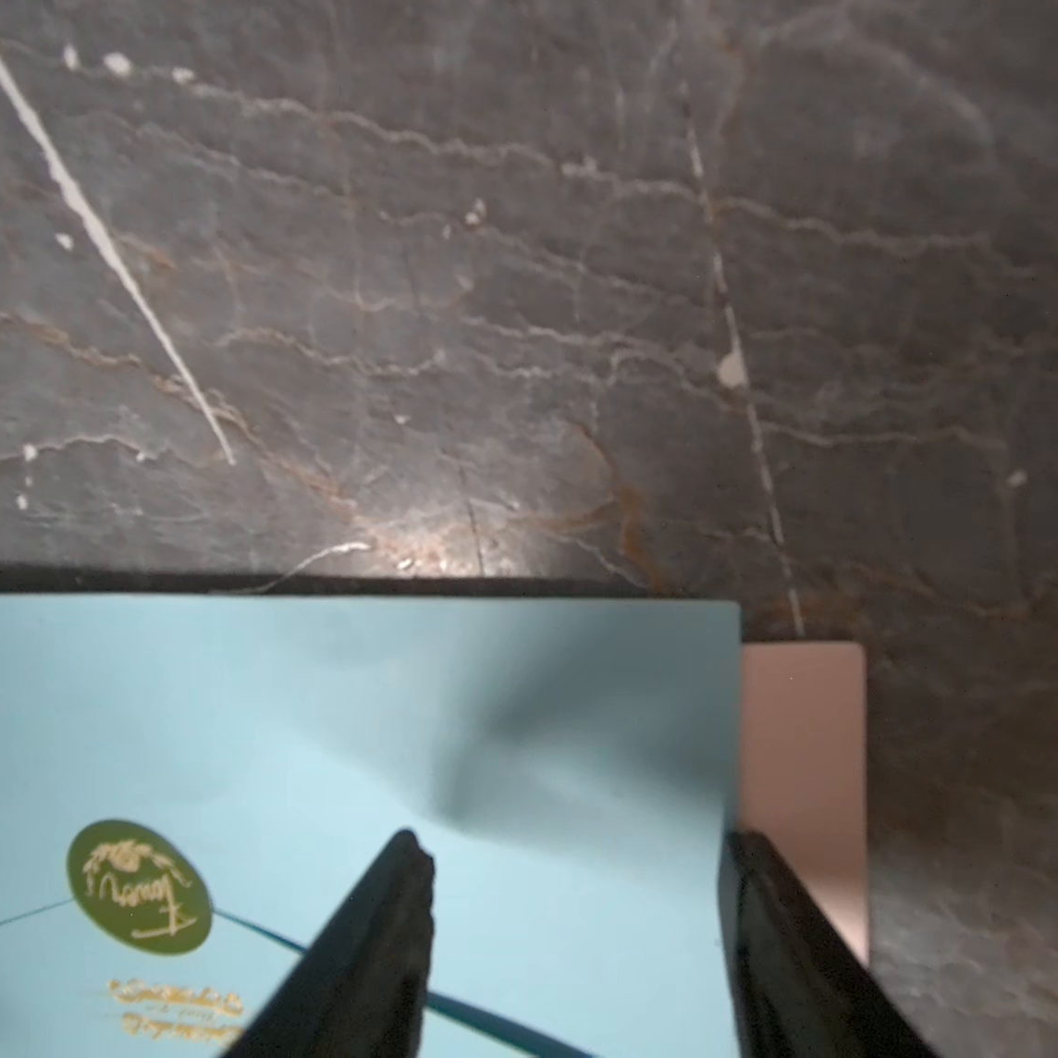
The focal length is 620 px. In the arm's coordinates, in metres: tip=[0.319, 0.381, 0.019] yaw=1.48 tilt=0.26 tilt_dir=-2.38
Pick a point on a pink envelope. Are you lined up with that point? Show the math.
Pink envelope: at (806, 765)
Where the gripper would land: (593, 838)
Error right in the picture ≈ 0.031 m
Error up in the picture ≈ 0.016 m
Picture right, in the arm's axes = (cos(yaw), sin(yaw)) = (cos(1.48), sin(1.48)) = (0.091, 0.996)
Picture up, in the arm's axes = (-sin(yaw), cos(yaw)) = (-0.996, 0.091)
Move = error right * picture right + error up * picture up = 0.031 * (0.091, 0.996) + 0.016 * (-0.996, 0.091) = (-0.013, 0.032) m
Target = tip + move = (0.319, 0.381) + (-0.013, 0.032) = (0.306, 0.413) m
Distance to move = sqrt((-0.013)^2 + 0.032^2) = 0.035 m
Lined up (within 0.02 m)? 0.035 >= 0.02, so no
